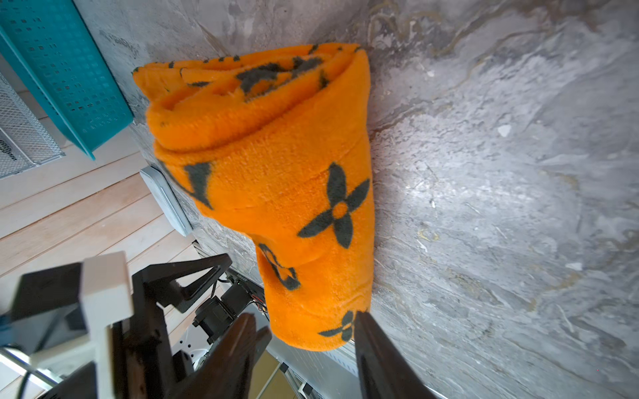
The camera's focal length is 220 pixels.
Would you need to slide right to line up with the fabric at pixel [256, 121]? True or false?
false
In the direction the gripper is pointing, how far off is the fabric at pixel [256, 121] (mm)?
33 millimeters
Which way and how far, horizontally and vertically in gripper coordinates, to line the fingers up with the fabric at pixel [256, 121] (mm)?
left: 23 millimeters, up: 73 millimeters
